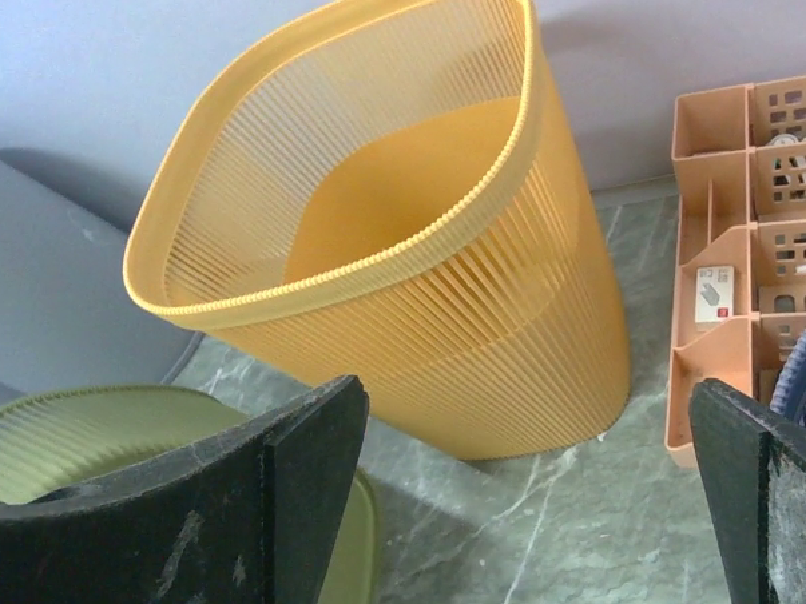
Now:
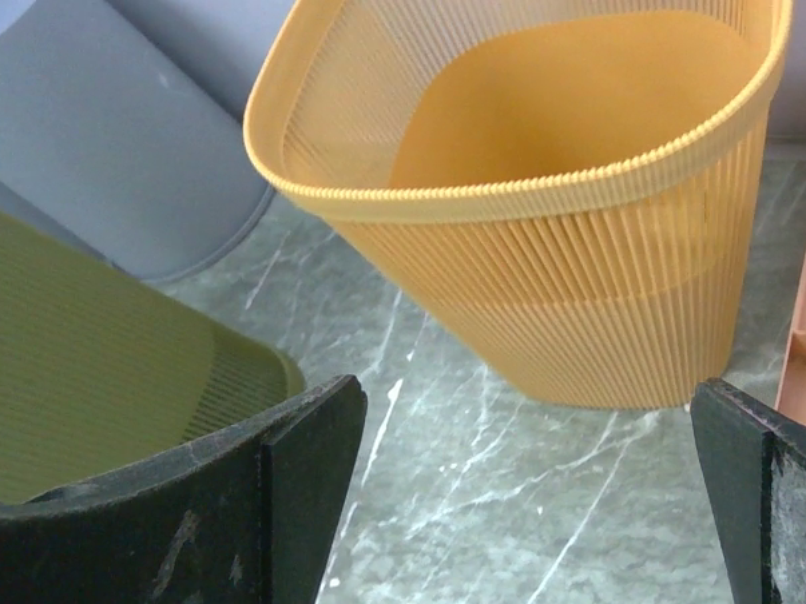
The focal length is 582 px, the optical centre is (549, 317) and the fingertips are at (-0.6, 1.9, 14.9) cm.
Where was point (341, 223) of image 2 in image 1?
[223, 331]
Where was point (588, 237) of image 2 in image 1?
[449, 289]
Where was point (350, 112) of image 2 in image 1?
[235, 237]
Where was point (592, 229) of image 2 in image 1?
[450, 281]
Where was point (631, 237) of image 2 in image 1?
[484, 282]
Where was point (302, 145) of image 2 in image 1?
[186, 273]
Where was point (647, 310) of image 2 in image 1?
[521, 348]
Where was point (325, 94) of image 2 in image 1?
[205, 225]
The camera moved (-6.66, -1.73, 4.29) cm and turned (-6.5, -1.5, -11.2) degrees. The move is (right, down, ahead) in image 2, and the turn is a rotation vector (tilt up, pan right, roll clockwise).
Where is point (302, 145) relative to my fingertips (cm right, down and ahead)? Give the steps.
Same point in image 1: (186, 273)
Lens distortion: small
Without the rotation = (186, 273) rotated by (6.5, 1.5, 11.2) degrees = (221, 138)
Disparity in x = 221 - 302 = -81 px
Pixels from centre = 221 - 549 = -328 px
Depth = (focal length * move right - pixels from centre * move ahead) / disparity = (582 * (-6.66) - (-328) * 4.29) / (-81) = (-3876.12 - (-1407.12)) / (-81) = -2469 / (-81) = 30.5 cm
Right of the camera = (x - centre x) * depth / focal length = (302 - 549) * 30.5 / 582 = -12.9 cm
Down from the camera = (y - centre y) * depth / focal length = (145 - 317) * 30.5 / 582 = -9.0 cm
From the fingertips = (right, down, depth) - fingertips = (-12.9, -9.0, 30.5) - (-0.6, 1.9, 14.9) = (-12.3, -10.9, 15.6) cm
Between the fingers? no
